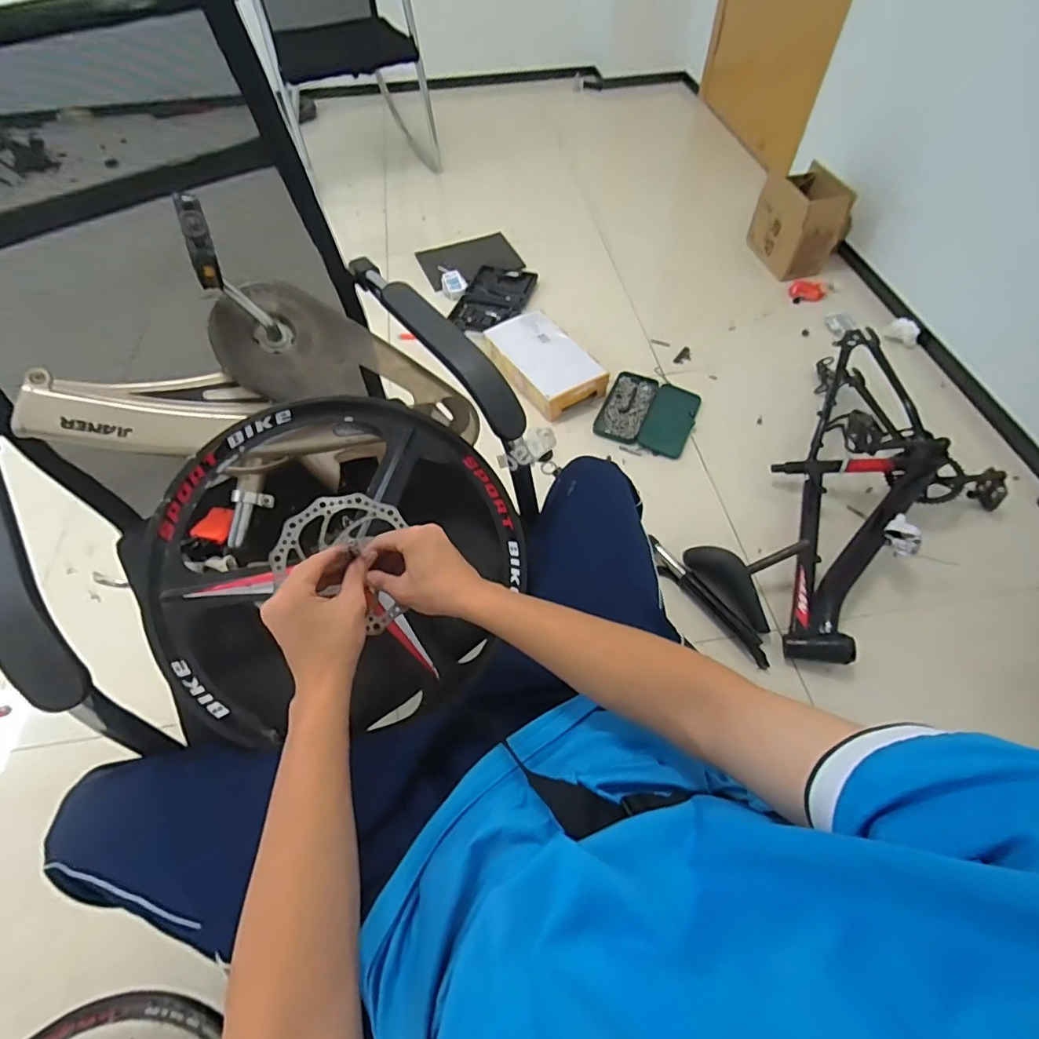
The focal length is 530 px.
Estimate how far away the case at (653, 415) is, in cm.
145.4
